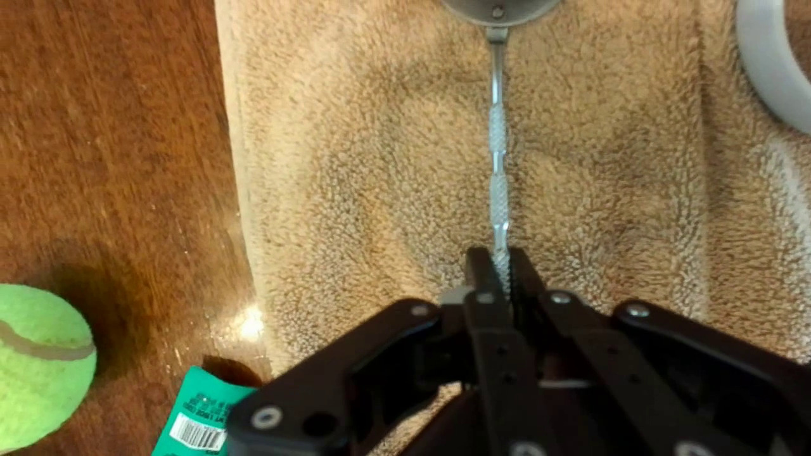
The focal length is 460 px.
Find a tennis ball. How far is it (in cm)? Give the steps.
Location: (44, 368)
Opposite edges: (48, 291), (48, 434)
Size in pixels = 434 - 291 = 143 px
True size: about 5.4 cm
Distance from the camera = focal length * true size / size in pixels = 460 * 5.4 / 143 = 17.4 cm
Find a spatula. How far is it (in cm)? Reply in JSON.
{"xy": [498, 190], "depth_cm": 17.9}
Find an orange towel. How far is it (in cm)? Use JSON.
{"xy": [380, 164], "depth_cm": 18.9}
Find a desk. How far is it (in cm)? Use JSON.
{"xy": [113, 158], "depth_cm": 19.8}
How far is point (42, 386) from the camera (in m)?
0.166
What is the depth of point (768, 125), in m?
0.176
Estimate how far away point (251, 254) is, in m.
0.198
